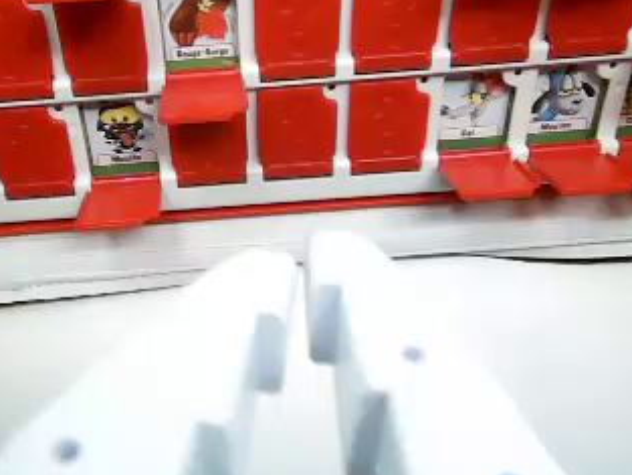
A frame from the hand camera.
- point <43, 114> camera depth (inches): 9.0
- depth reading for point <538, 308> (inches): 11.3
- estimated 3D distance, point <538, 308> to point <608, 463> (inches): 2.3
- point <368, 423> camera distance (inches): 3.0
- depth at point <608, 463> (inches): 11.1
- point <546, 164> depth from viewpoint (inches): 10.1
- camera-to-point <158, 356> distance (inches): 3.0
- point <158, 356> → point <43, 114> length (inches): 7.1
